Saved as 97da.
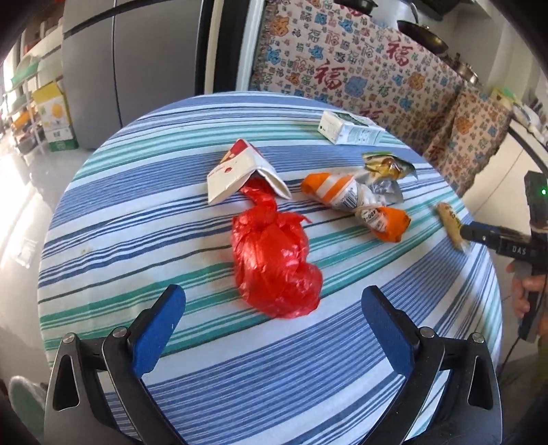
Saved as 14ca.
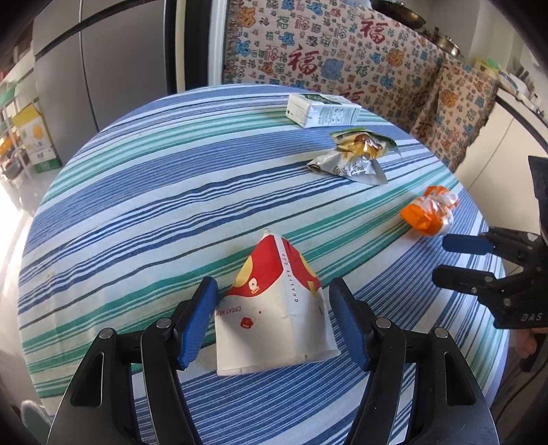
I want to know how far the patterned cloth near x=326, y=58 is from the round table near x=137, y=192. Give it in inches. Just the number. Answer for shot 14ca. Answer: 31.1
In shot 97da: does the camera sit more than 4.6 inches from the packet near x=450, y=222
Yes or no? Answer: Yes.
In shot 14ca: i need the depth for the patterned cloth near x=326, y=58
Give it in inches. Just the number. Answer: 22.8
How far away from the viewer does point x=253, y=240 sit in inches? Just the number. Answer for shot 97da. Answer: 4.6
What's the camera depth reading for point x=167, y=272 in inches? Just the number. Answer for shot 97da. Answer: 4.7
